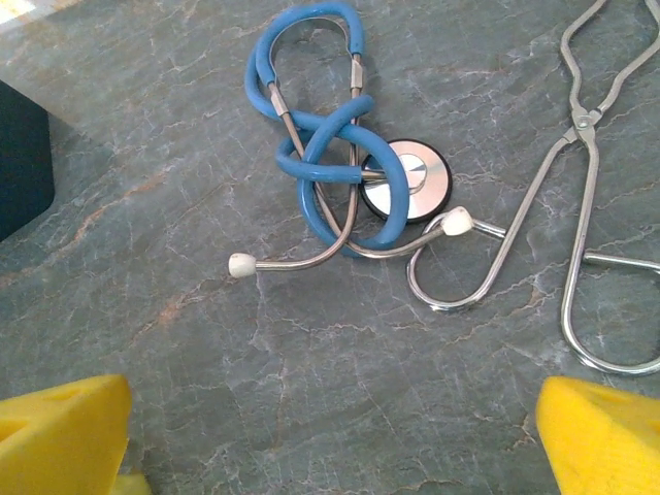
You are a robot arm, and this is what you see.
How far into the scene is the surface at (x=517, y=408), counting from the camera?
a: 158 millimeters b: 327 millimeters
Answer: a
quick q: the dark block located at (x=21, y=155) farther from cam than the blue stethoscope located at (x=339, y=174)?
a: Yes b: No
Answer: a
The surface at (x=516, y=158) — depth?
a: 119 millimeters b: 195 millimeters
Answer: b
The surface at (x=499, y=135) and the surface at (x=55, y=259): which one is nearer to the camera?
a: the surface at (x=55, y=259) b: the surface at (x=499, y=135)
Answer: b
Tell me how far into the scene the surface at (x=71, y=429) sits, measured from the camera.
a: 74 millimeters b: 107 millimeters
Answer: a
